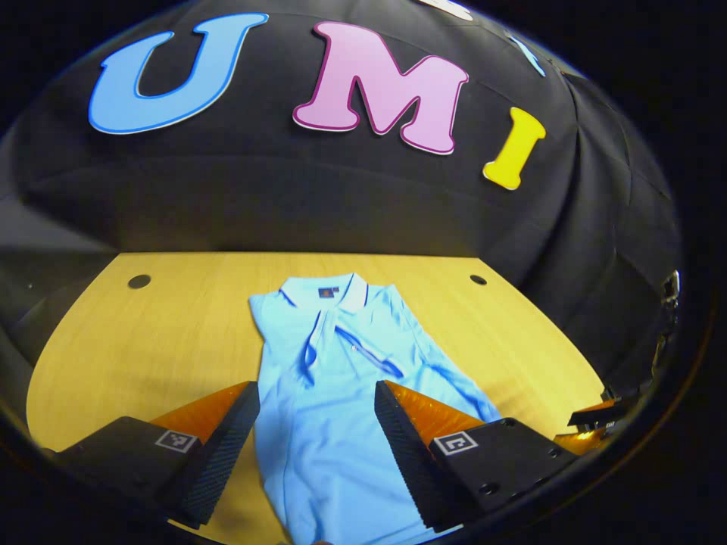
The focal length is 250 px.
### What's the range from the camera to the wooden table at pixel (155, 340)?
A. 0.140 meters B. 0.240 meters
B

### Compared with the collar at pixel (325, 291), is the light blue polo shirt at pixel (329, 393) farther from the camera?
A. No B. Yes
A

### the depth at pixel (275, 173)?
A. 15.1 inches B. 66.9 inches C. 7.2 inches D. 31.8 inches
A

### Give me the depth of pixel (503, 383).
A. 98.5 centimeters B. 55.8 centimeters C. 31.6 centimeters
C

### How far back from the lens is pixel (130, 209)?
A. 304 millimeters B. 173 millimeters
A

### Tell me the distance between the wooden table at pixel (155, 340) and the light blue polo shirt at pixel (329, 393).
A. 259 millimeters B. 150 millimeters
A

